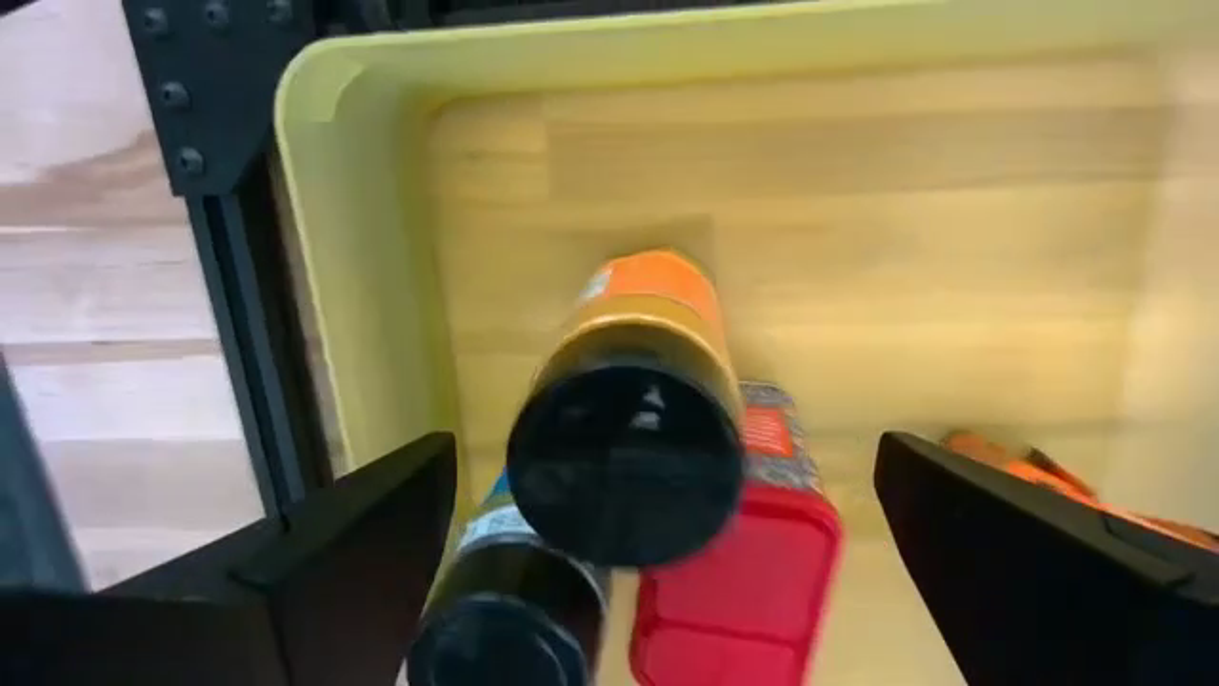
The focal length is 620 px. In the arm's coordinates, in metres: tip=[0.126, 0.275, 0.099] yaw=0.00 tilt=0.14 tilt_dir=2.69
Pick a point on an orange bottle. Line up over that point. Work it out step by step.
Orange bottle: at (629, 408)
Going straight down, the gripper lands at: (671, 456)
Gap right in the picture ≈ -0.007 m
Gap up in the picture ≈ 0.009 m
Picture right, in the arm's axes = (cos(yaw), sin(yaw)) = (cos(0.00), sin(0.00)) = (1.000, 0.000)
Picture up, in the arm's axes = (-sin(yaw), cos(yaw)) = (0.000, 1.000)
Move = gap right × picture right + gap up × picture up = -0.007 × (1.000, 0.000) + 0.009 × (0.000, 1.000) = (-0.007, 0.009) m
Target = tip + move = (0.126, 0.275) + (-0.007, 0.009) = (0.119, 0.284) m
Length of the move = √((-0.007)² + 0.009²) = 0.011 m
Lined up already (within 0.02 m)? 0.011 < 0.02, so yes
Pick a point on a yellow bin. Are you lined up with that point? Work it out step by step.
Yellow bin: at (364, 250)
Going straight down, the gripper lands at: (671, 456)
Gap right in the picture ≈ -0.091 m
Gap up in the picture ≈ 0.027 m
Picture right, in the arm's axes = (cos(yaw), sin(yaw)) = (cos(0.00), sin(0.00)) = (1.000, 0.000)
Picture up, in the arm's axes = (-sin(yaw), cos(yaw)) = (0.000, 1.000)
Move = gap right × picture right + gap up × picture up = -0.091 × (1.000, 0.000) + 0.027 × (0.000, 1.000) = (-0.091, 0.027) m
Target = tip + move = (0.126, 0.275) + (-0.091, 0.027) = (0.035, 0.302) m
Length of the move = √((-0.091)² + 0.027²) = 0.095 m
Lined up (within 0.02 m)? 0.095 ≥ 0.02, so no
